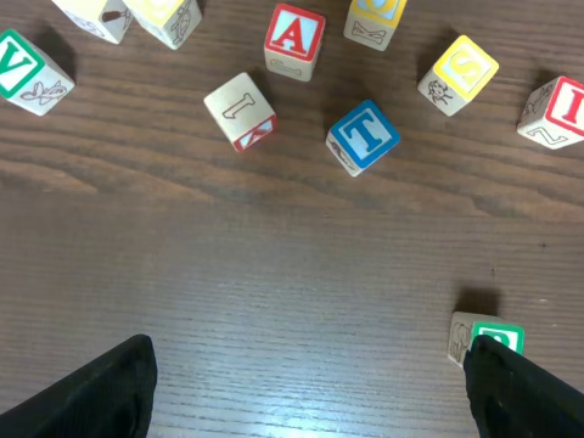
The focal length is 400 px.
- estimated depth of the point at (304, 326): 248 mm
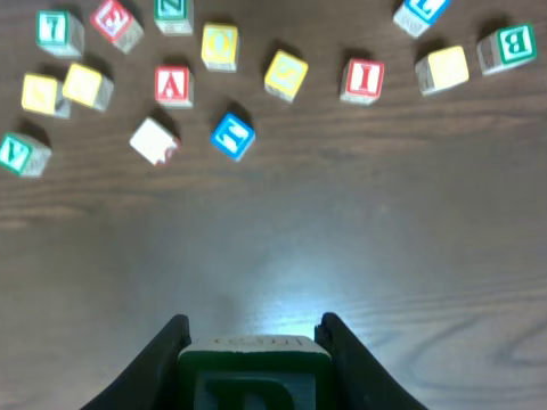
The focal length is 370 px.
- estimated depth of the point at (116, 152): 353 mm
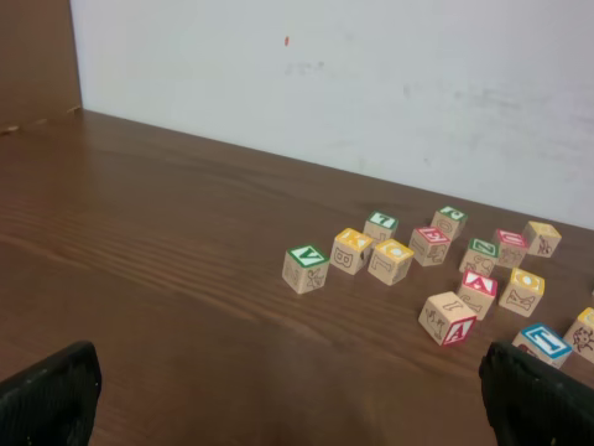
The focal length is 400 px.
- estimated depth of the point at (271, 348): 307 mm
